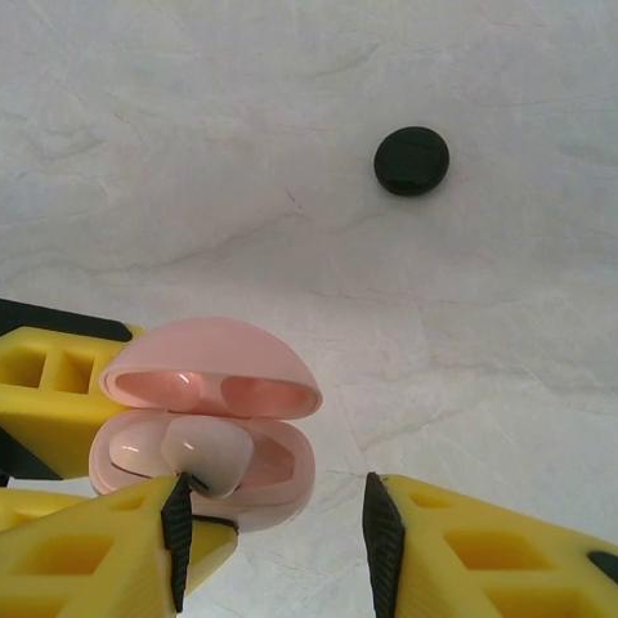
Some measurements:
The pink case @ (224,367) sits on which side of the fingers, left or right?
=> My answer: left.
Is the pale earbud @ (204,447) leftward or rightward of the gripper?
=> Going by the photo, left.
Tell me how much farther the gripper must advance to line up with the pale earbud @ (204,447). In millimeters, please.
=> 12 mm in the pointing direction.
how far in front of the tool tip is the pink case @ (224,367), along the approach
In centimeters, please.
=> 1.9 cm along the approach axis.
